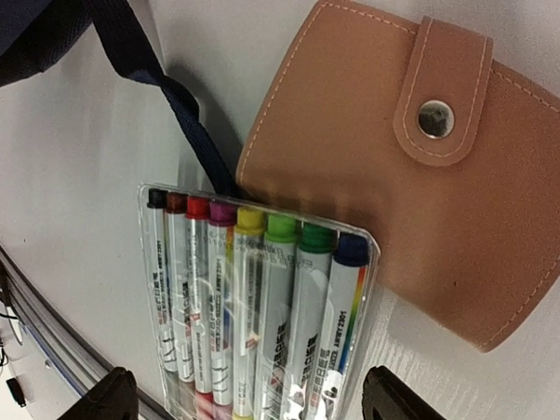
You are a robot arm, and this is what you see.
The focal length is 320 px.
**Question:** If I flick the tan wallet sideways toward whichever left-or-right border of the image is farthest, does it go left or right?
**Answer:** Left

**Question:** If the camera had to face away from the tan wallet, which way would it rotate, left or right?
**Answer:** Left

